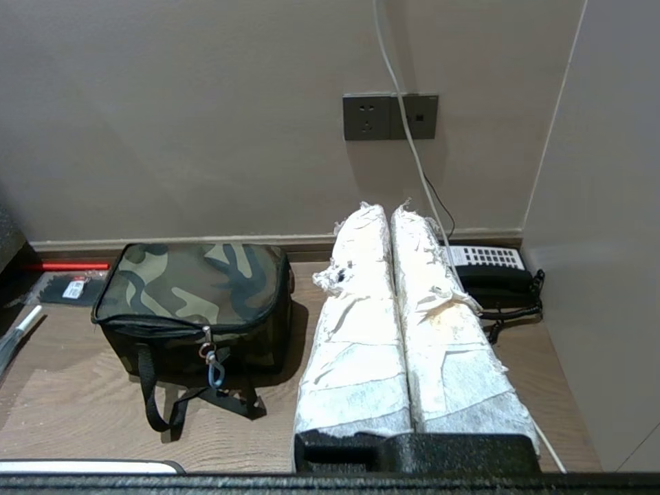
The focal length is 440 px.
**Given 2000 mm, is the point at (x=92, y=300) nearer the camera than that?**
Yep.

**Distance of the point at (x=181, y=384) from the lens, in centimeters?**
~85.4 cm.

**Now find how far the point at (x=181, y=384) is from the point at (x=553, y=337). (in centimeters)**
~72.6 cm.

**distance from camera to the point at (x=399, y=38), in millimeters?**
~735 mm.

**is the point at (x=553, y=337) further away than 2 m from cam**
Nope.

